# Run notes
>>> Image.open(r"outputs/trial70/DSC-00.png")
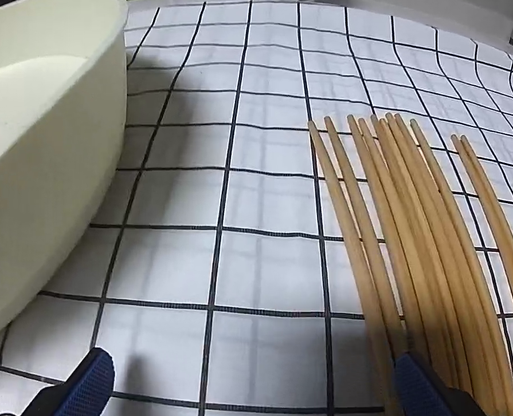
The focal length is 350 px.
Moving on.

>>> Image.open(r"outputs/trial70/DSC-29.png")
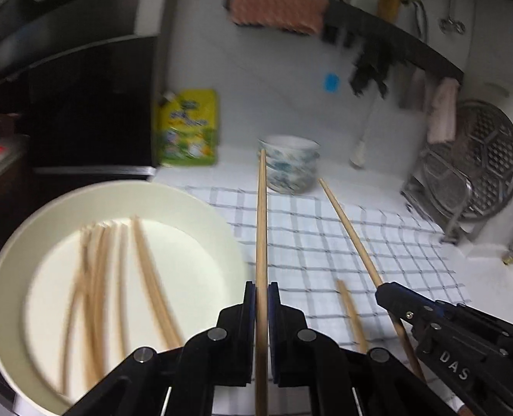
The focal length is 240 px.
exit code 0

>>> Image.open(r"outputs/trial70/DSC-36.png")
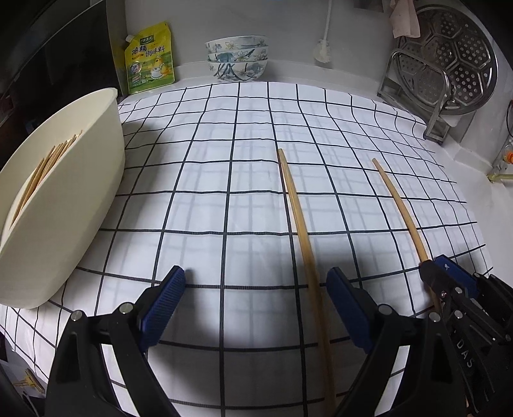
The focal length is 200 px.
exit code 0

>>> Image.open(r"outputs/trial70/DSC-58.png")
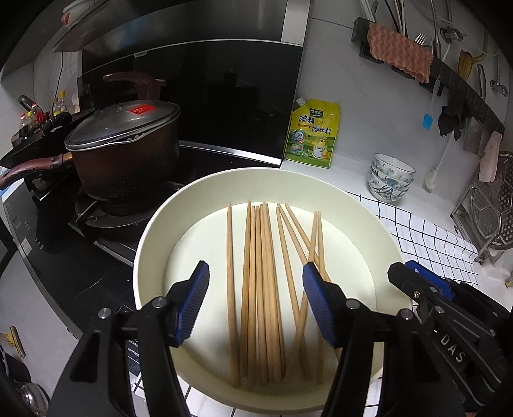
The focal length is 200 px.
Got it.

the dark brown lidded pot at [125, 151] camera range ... 7.3 in
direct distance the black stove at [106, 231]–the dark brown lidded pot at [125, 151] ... 4.5 in
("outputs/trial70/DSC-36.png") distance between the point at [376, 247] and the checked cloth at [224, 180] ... 5.5 in
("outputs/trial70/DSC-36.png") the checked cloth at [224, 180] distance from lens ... 6.6 in
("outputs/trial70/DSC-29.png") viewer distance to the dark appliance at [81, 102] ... 14.6 in
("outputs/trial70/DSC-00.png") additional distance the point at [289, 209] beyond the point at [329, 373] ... 2.0 in
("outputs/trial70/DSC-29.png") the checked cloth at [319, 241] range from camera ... 14.7 in
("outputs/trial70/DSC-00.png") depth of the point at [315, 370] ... 4.8 in
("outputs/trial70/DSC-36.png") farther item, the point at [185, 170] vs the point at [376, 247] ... The point at [185, 170]
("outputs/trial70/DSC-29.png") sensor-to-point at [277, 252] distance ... 13.3 in
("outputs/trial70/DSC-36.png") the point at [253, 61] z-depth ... 10.5 in
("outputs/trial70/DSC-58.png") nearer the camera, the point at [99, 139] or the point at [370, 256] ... The point at [99, 139]
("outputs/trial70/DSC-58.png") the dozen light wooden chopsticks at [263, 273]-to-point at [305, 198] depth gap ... 3.3 in
